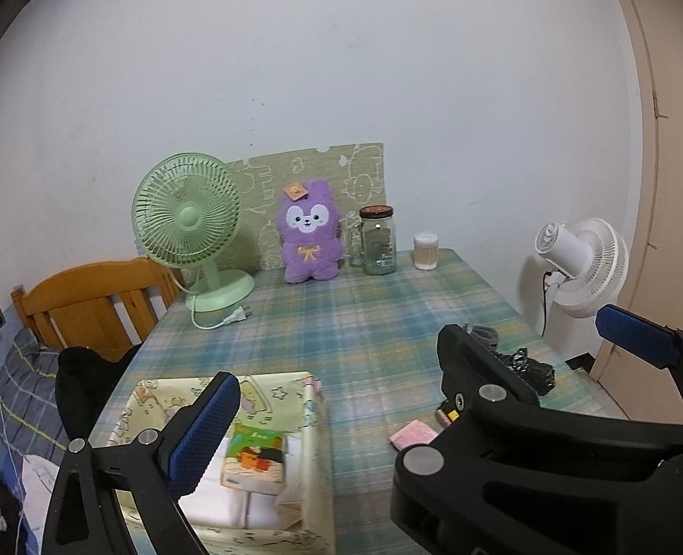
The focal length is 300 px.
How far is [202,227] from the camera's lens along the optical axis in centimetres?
48.3

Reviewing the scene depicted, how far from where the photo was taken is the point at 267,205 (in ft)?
2.217

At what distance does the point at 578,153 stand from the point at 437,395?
88.9 cm

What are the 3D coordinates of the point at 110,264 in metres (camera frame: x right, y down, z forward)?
(-0.663, -0.047, 0.652)

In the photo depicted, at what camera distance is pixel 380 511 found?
0.202 meters

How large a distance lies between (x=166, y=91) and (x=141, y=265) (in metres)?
0.456

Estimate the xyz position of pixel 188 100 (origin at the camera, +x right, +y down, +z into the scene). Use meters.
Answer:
(-0.370, -0.424, 0.541)

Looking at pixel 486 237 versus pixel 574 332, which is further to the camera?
pixel 574 332

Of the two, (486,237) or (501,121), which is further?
(486,237)

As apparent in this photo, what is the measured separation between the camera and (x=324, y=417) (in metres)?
0.254

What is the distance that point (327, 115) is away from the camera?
1.960 feet

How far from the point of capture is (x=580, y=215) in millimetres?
731

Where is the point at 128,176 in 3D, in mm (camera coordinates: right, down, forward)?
(-564, -272, 593)

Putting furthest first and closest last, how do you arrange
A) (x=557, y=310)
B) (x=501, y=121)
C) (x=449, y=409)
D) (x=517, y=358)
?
(x=557, y=310) → (x=501, y=121) → (x=517, y=358) → (x=449, y=409)

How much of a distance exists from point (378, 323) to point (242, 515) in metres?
0.354

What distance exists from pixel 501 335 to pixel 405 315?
166mm

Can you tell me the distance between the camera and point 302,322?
506mm

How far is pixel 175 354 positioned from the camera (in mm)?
449

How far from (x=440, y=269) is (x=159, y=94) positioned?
2.664ft

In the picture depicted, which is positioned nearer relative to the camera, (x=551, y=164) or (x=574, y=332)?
(x=551, y=164)

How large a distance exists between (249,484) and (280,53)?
76.5 cm

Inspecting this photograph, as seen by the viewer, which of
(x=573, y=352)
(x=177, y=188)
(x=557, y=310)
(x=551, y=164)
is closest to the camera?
(x=177, y=188)

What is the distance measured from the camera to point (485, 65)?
0.544m
